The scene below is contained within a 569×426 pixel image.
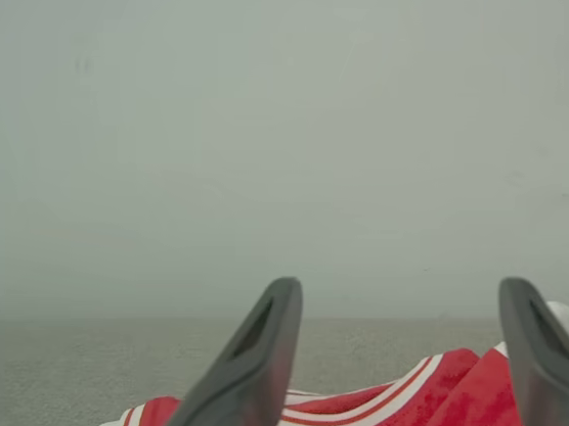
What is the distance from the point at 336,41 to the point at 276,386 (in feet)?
1.654

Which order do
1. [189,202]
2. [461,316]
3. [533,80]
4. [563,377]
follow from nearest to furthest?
[563,377] < [533,80] < [461,316] < [189,202]

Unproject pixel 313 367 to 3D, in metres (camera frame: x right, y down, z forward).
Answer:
(0.023, 0.124, 0.398)

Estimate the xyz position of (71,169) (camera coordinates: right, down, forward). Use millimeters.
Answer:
(-260, -52, 701)

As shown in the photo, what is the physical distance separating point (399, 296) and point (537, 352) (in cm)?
55.2

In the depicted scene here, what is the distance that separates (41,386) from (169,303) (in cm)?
28.5

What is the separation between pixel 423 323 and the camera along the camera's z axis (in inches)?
17.57

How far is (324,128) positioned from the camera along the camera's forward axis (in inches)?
22.64

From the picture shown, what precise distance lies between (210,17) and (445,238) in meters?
0.352

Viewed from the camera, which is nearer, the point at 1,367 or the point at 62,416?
the point at 62,416

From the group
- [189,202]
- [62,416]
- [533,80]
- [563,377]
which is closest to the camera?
[563,377]

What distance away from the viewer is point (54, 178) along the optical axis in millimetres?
713

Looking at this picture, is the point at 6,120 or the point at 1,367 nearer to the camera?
the point at 1,367

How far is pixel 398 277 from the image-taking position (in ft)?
1.991

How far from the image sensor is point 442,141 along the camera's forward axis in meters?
0.537

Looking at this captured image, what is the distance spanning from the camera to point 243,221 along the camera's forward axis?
25.51 inches

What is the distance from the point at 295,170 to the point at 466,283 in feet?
0.811

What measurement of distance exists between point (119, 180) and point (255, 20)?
0.873ft

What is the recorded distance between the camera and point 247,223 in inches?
25.49

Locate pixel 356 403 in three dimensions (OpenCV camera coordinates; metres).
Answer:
(0.046, 0.124, 0.316)

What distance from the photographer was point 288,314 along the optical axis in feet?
0.318

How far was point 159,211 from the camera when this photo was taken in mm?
682
